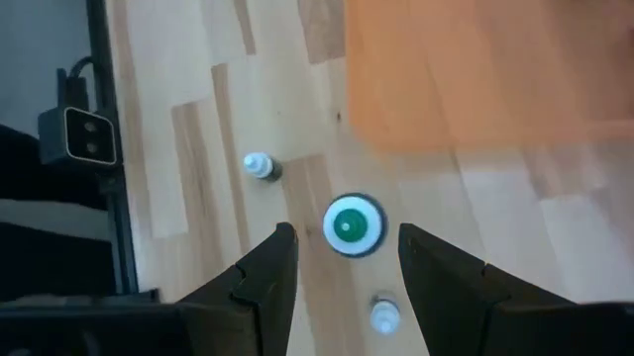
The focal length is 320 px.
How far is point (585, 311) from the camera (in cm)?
3.9
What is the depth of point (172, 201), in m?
0.274
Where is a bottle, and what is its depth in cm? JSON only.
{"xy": [263, 167], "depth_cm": 22.3}
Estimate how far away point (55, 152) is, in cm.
24.0
